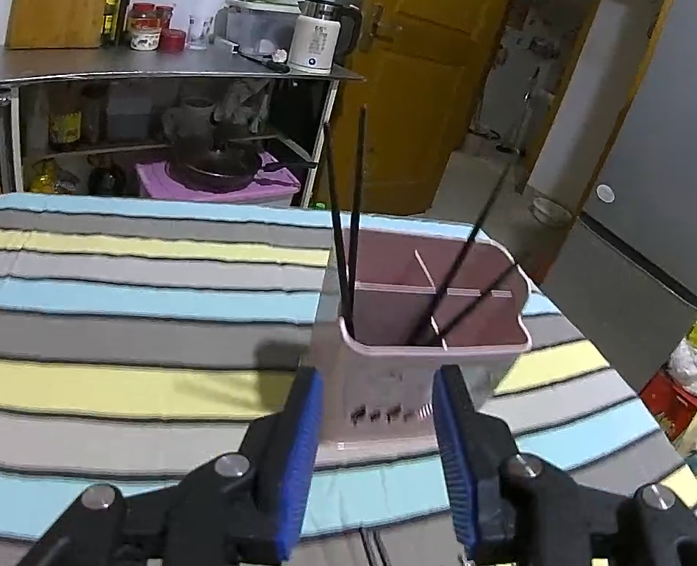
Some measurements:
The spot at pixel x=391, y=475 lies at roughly 31.8 cm from the camera.
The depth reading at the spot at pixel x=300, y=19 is 122.4 cm.
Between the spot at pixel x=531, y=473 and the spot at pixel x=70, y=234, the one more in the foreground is the spot at pixel x=531, y=473.
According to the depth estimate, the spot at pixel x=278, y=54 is 132.2 cm from the camera.
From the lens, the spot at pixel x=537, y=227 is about 266.3 cm away.
